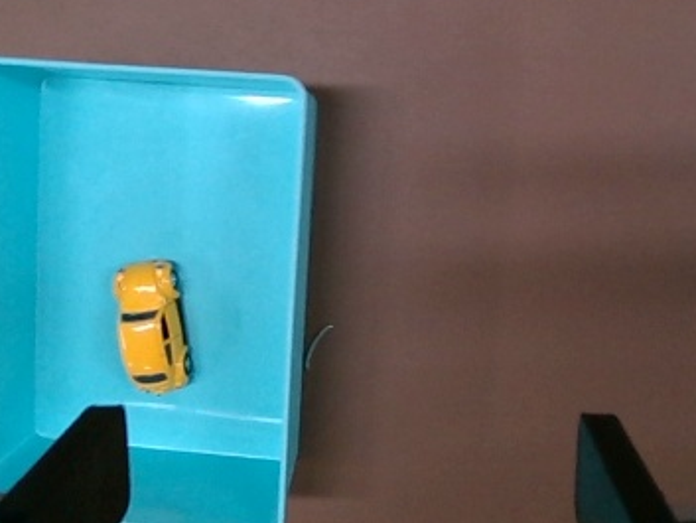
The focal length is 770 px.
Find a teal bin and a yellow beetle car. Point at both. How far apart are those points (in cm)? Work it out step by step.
Teal bin: at (87, 168), depth ≈ 60.9 cm
Yellow beetle car: at (152, 332), depth ≈ 58.0 cm
Difference across the image ≈ 13.9 cm
Depth difference = 60.9 − 58.0 = 2.9 cm
Distance = √(difference across the image² + depth difference²) = √(13.9² + 2.9²) = 14.2 cm
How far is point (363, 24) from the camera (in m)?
0.582
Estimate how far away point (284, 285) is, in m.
0.609
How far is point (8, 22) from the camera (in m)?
0.597
